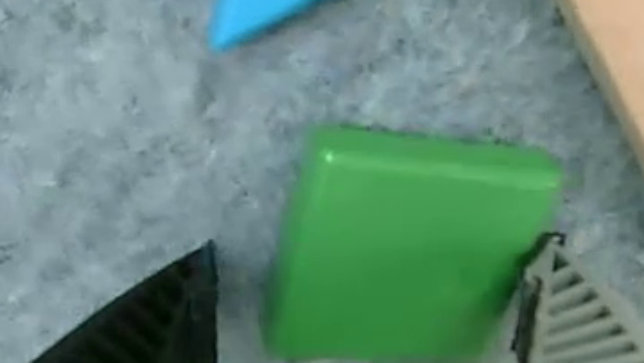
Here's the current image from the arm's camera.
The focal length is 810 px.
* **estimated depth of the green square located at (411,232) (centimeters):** 11
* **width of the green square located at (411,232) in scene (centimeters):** 3
